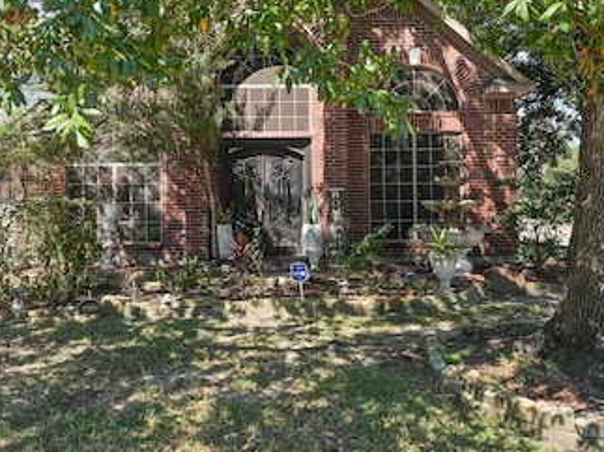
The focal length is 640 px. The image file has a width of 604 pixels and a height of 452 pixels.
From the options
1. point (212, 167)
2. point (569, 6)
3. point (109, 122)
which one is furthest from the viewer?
point (212, 167)

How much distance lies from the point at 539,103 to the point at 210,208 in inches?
438

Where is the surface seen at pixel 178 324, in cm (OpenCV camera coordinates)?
(-159, 126, 809)

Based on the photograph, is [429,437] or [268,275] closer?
[429,437]

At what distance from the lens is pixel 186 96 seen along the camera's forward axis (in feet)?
31.6

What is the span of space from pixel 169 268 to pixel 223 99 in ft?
10.3

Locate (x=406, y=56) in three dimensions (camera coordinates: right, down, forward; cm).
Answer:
(204, -336, 1311)

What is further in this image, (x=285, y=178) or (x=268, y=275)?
(x=285, y=178)

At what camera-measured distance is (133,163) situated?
40.4ft

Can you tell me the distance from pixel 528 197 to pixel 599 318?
8.06m

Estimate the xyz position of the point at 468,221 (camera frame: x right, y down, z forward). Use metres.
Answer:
(3.23, -0.09, 13.00)

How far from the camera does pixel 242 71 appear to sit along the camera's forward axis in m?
12.8

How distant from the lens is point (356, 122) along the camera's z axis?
13185mm

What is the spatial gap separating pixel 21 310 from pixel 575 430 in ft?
21.7

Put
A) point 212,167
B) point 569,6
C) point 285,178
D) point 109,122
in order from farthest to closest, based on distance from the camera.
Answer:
point 285,178
point 212,167
point 109,122
point 569,6

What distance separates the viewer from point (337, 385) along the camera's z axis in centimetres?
541

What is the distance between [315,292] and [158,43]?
6238mm

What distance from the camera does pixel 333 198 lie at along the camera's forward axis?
41.4ft

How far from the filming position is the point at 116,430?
4282 mm

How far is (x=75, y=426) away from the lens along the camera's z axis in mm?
4348

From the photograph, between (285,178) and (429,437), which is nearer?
(429,437)

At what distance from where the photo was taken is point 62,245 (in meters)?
8.34

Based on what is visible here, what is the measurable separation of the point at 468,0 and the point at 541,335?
3.02 m
